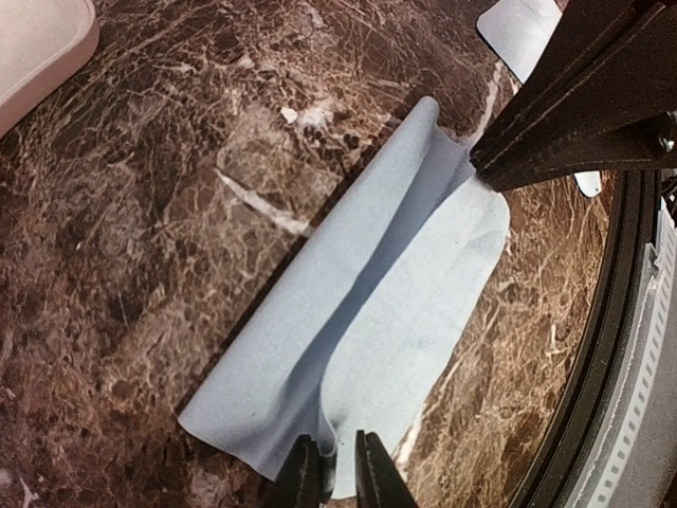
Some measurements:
Camera distance of the point at (48, 396) (inches)? A rough figure will do. Just the number. -> 3
How far off is the point at (584, 406) from whoever took this picture (inches)? A rough figure will do. Just the number. -> 6
Range to the point at (39, 107) (inches)? A rough figure will do. Just the number. -> 3
Distance of the point at (115, 450) from the lens (inches)? A rough figure will do. Just the number. -> 3
the depth at the point at (376, 414) (inches)? A rough figure will do. Just the number. -> 4
What's the camera depth reading for the point at (280, 260) (inches)? A rough figure will do. Just the number. -> 4
